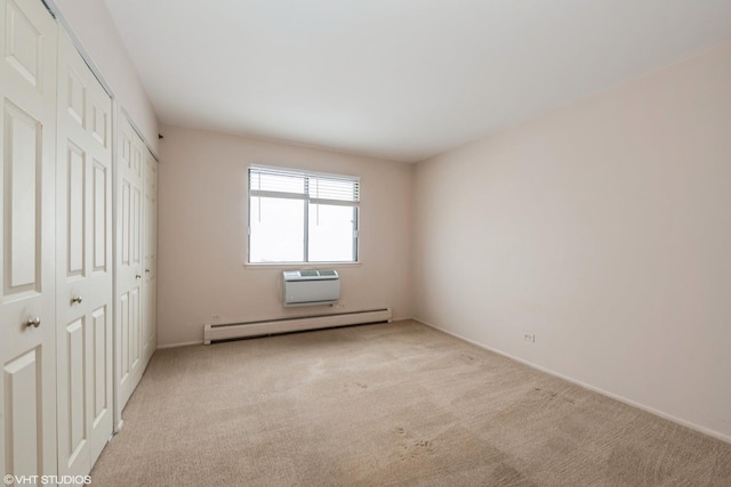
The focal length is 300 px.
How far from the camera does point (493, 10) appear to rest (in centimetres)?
180

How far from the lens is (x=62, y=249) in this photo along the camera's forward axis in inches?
51.8

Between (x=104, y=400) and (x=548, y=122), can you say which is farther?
(x=548, y=122)

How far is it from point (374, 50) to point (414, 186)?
121 inches

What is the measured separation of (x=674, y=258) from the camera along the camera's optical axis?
2252 mm

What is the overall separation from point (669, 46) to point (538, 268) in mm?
1983

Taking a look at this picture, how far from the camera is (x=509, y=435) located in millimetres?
2021

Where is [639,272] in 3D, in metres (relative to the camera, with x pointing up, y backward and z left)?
(-0.23, -2.44, -2.20)

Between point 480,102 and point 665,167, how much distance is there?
1.55 metres

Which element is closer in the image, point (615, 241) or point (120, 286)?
point (120, 286)

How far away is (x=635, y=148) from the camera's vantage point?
2.46m

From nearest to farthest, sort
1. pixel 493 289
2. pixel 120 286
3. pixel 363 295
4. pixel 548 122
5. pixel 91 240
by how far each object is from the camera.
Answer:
pixel 91 240 < pixel 120 286 < pixel 548 122 < pixel 493 289 < pixel 363 295

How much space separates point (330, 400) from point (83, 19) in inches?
110

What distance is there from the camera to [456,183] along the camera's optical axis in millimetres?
4281

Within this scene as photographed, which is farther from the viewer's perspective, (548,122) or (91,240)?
(548,122)

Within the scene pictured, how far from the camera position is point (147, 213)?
304 centimetres

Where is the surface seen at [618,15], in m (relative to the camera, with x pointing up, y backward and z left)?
(1.37, -1.82, -1.52)

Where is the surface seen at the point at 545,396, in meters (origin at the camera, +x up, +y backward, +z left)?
(-1.29, -2.56, -1.52)

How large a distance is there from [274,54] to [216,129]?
1896 mm

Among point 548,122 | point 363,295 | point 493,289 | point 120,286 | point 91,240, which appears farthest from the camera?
point 363,295

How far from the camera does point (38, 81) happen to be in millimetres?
1134

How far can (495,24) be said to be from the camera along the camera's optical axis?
6.27 ft

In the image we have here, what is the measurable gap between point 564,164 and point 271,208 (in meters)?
3.49
